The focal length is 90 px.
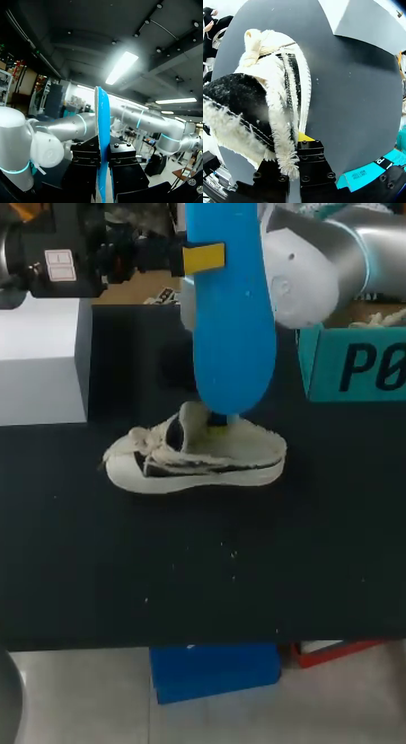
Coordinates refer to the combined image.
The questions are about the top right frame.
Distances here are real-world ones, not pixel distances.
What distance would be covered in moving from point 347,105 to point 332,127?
2.16 inches

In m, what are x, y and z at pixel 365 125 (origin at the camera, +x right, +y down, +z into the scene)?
(0.149, 0.056, 0.175)

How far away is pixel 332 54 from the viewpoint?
16.9cm

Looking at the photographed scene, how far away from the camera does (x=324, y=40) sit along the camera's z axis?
16.7cm

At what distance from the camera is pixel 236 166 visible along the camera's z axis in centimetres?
17.0

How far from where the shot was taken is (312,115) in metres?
0.172

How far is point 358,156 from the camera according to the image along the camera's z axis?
0.177 metres

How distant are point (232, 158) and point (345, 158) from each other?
0.332 m

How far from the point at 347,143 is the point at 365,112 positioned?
0.082 metres

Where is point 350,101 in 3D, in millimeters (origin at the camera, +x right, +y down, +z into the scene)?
(99, 0, 173)

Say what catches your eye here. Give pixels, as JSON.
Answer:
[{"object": "shoe", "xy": [261, 101]}]

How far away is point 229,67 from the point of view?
0.162 metres

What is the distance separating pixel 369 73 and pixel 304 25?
0.646 ft

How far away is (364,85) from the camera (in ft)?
0.566

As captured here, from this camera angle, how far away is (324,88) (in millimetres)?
170
